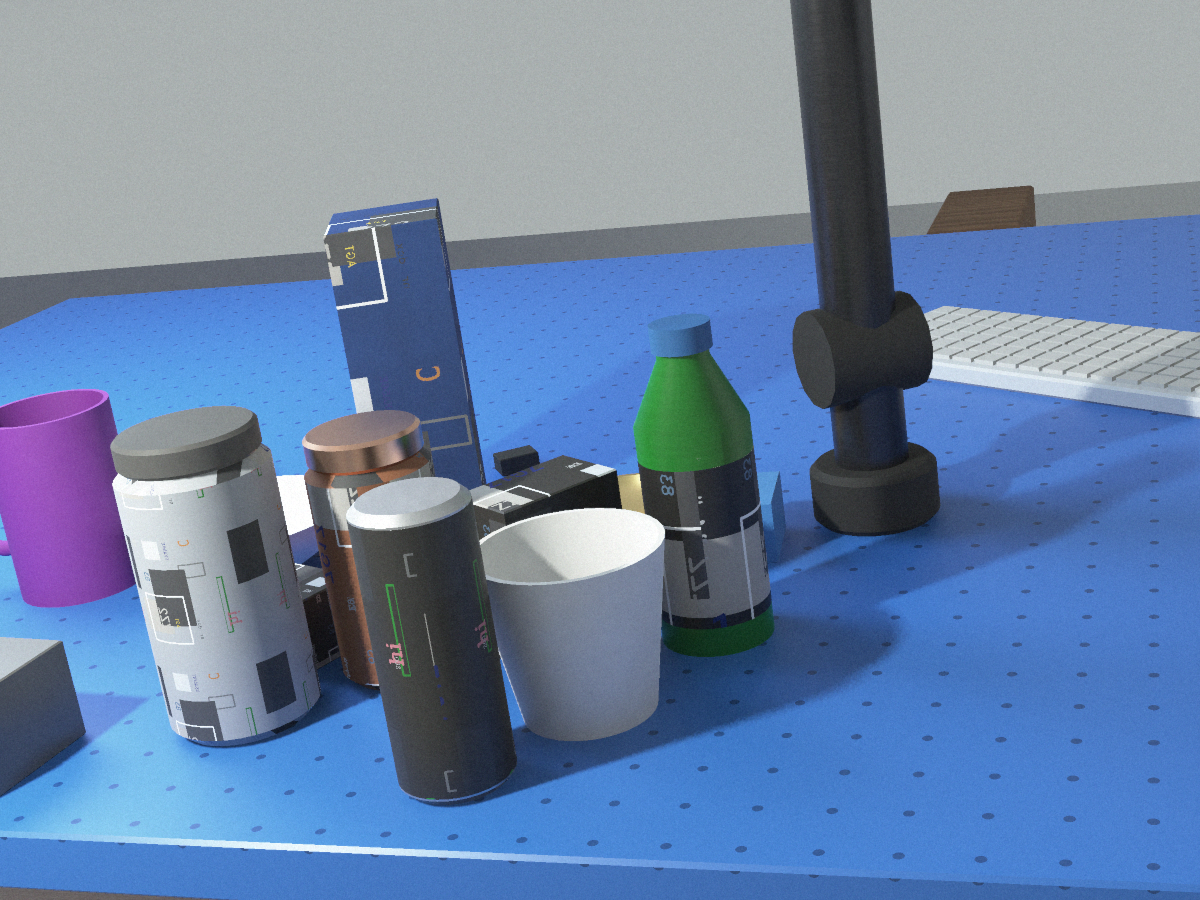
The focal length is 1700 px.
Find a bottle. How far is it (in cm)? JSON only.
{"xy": [702, 496], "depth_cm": 81.0}
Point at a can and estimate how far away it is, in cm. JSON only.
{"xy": [433, 639], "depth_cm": 70.4}
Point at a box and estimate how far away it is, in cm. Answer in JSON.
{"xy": [405, 327], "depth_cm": 100.5}
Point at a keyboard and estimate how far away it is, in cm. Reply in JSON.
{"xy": [1068, 359], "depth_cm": 116.5}
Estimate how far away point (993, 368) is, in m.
1.179
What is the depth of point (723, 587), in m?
0.824
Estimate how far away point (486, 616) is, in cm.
72.1
